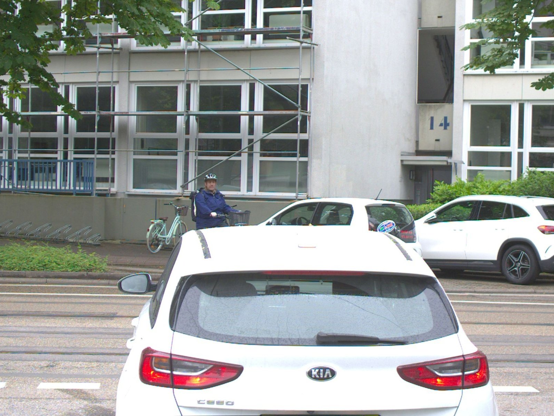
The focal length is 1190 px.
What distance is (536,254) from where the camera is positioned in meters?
20.9

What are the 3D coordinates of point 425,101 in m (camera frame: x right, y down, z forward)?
(4.52, -3.23, 36.14)

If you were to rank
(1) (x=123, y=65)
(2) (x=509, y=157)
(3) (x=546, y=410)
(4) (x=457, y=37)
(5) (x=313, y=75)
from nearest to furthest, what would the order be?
(3) (x=546, y=410) < (5) (x=313, y=75) < (1) (x=123, y=65) < (2) (x=509, y=157) < (4) (x=457, y=37)

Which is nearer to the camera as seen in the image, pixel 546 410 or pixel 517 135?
pixel 546 410

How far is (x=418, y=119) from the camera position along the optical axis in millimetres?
35533

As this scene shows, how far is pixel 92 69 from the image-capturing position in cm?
3185

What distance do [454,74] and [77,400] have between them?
3181 centimetres

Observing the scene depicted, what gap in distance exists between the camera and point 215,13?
30.2 metres

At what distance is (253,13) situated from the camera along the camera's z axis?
98.5 feet

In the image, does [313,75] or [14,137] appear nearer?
[313,75]

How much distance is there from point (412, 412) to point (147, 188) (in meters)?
26.6

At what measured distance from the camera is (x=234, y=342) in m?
5.00

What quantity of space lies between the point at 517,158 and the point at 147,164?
525 inches

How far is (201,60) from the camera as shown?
100ft

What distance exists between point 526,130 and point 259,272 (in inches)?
1184

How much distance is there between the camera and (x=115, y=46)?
105 feet

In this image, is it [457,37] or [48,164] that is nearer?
[48,164]

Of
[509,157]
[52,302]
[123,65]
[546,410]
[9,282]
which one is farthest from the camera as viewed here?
[509,157]

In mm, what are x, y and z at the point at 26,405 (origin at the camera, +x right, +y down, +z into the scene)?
(-1856, 1452, 8791)

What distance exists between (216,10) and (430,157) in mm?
8551

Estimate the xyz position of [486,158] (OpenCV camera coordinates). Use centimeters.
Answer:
(642, -151, 3638)

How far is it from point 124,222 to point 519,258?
12.2 metres

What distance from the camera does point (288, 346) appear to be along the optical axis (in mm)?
4973
